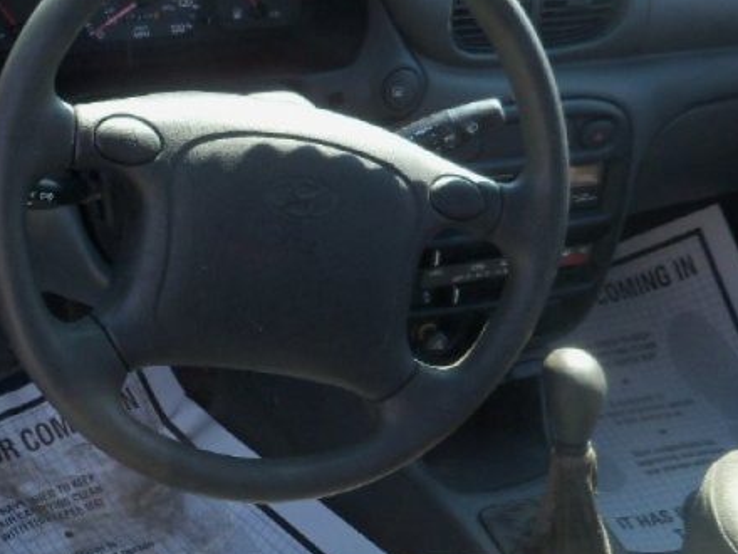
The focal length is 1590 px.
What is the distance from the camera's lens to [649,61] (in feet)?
6.68

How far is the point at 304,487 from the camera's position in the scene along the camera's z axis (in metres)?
1.30

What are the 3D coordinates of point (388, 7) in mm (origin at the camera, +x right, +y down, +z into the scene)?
(21, -300, 1771)

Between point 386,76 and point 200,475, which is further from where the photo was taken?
point 386,76

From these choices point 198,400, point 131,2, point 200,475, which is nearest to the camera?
point 200,475

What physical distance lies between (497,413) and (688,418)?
31 cm

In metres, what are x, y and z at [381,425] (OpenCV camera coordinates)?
(0.01, 0.13, 1.37)

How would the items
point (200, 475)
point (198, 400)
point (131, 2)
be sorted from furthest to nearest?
point (198, 400), point (131, 2), point (200, 475)

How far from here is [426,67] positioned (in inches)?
72.0

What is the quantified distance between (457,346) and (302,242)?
71cm

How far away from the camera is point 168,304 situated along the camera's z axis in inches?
51.3

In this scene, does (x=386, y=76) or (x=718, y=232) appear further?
(x=718, y=232)

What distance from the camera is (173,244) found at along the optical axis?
1292 millimetres

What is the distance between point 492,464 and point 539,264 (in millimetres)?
869

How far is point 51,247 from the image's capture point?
1403 mm

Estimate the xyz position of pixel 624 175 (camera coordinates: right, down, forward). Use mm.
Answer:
(326, -130, 2056)

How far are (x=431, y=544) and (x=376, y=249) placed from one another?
2.87 ft

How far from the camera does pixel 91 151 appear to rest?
127cm

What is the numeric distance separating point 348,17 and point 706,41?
53 centimetres

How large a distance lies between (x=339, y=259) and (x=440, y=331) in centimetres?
64

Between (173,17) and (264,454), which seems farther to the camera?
(264,454)

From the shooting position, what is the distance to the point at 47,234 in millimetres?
1419

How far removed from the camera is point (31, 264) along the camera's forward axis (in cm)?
123
